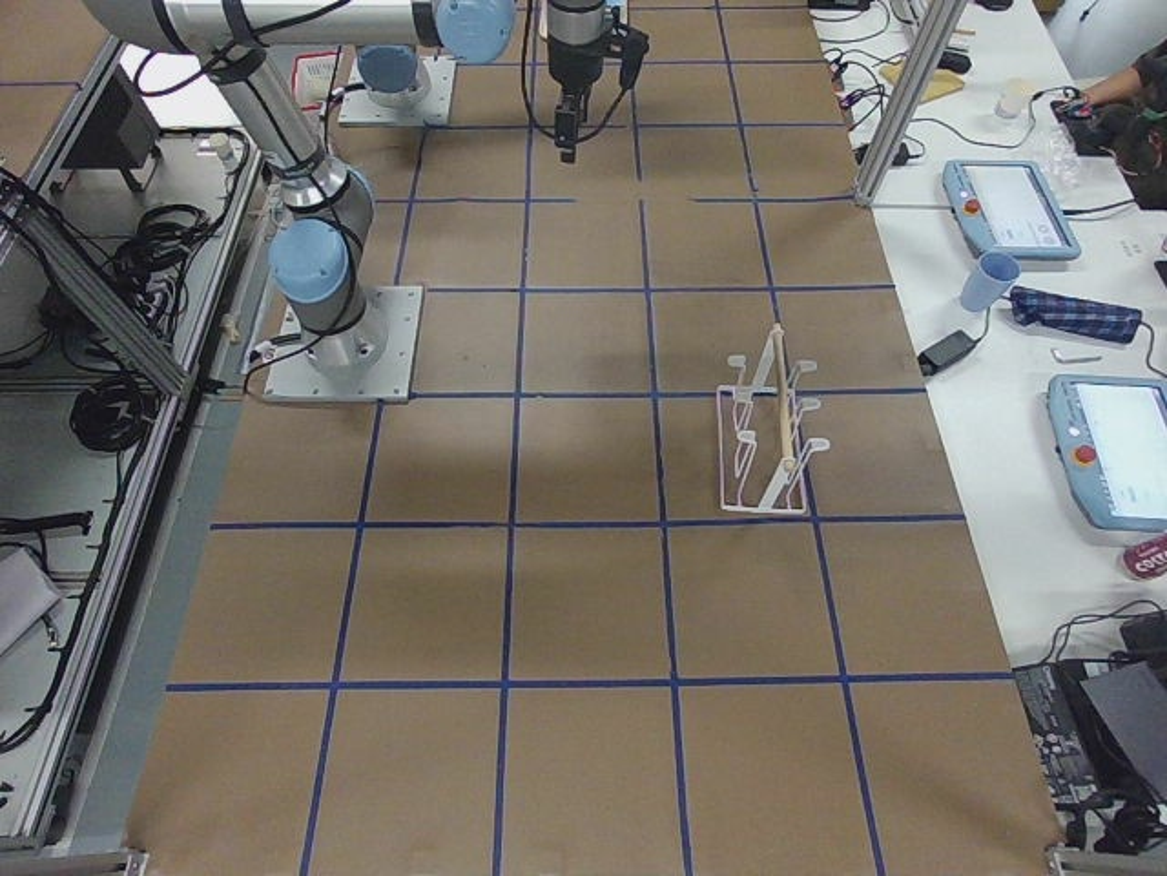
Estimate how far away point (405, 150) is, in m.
1.493
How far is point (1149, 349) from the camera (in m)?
1.309
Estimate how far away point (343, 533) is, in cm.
105.7
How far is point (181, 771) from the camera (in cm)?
89.0
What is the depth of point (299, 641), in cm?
97.3
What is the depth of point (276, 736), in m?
0.913
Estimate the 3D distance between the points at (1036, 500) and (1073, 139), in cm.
98.3
